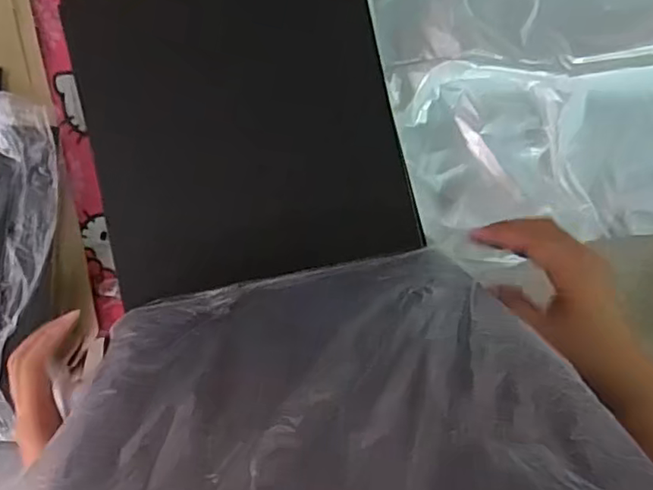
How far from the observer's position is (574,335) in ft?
1.258

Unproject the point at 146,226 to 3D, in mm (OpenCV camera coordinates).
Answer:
(-184, -18, 589)

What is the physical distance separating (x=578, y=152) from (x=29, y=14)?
501 millimetres

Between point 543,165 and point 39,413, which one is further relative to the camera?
point 543,165

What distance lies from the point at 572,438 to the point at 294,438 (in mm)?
115

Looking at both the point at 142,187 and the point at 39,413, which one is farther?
the point at 142,187

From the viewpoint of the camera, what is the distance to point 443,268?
430 mm

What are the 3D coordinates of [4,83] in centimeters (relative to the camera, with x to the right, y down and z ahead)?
(-28.9, -14.4, 52.2)

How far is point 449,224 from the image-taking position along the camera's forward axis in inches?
20.06

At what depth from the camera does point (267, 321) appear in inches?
14.85

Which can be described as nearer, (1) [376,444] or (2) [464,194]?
(1) [376,444]

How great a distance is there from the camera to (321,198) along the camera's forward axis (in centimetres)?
61.9

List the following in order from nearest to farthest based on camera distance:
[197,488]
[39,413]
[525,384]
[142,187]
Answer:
[197,488]
[525,384]
[39,413]
[142,187]

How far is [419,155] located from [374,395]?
291 mm

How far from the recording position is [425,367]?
297 millimetres

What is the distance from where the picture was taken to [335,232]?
0.619 meters

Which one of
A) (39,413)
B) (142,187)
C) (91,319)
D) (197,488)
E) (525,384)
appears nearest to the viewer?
(197,488)

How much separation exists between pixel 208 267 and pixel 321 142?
175 millimetres

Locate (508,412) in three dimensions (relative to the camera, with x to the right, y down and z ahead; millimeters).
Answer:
(80, 75, 257)

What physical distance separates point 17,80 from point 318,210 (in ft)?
1.007

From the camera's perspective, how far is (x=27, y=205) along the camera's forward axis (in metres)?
0.480

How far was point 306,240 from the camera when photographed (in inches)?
24.52

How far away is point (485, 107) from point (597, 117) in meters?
0.097
